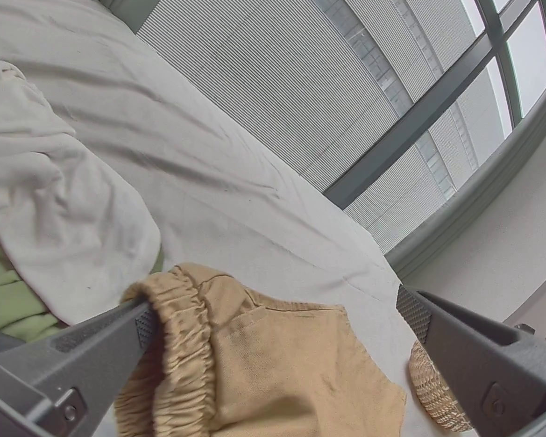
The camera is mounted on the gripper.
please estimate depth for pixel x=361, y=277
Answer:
739 mm.
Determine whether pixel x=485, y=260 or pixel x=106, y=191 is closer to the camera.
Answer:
Pixel x=106, y=191.
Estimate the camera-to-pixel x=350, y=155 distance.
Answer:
1331 mm.
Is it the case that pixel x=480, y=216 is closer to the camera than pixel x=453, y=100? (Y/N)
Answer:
N.
